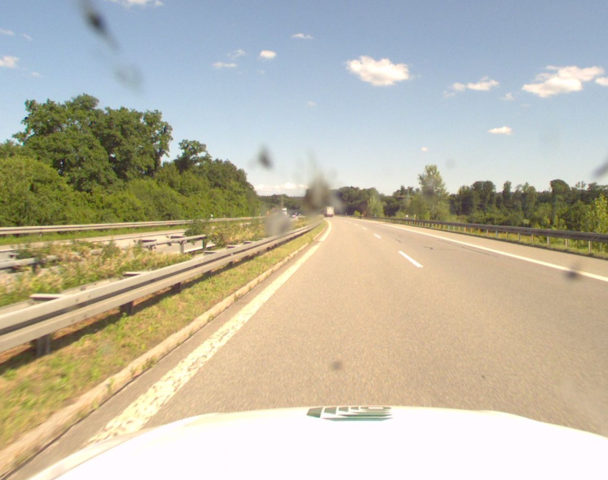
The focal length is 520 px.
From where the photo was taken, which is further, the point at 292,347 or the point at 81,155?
the point at 81,155

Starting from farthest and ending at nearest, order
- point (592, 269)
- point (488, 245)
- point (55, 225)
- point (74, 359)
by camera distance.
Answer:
point (55, 225) → point (488, 245) → point (592, 269) → point (74, 359)

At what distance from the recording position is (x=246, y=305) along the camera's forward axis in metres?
8.66

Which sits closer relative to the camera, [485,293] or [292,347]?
[292,347]

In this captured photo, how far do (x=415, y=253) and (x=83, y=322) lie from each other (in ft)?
46.1

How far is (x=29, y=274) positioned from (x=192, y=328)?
1990 mm

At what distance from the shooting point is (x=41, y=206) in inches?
1255

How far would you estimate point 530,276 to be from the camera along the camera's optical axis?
1139 centimetres

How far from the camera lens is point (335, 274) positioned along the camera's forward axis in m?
12.7

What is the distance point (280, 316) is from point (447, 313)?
246cm

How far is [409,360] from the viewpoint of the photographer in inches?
208

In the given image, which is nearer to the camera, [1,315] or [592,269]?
[1,315]

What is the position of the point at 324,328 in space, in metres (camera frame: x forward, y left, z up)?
(6.88, -0.29, -1.14)

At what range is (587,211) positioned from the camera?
25.8 meters

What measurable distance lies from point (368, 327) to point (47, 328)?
3.80 metres

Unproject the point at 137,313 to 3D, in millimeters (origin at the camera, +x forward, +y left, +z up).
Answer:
(7107, 2180, -951)

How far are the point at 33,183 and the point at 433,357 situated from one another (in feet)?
106

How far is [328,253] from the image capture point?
63.5ft

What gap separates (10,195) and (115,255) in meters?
24.9

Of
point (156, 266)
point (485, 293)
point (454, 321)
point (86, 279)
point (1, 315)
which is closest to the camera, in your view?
point (1, 315)

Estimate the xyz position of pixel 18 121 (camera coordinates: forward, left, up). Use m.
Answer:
(77.60, 41.21, 17.09)

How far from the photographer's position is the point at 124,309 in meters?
7.36

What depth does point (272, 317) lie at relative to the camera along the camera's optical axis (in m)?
7.76
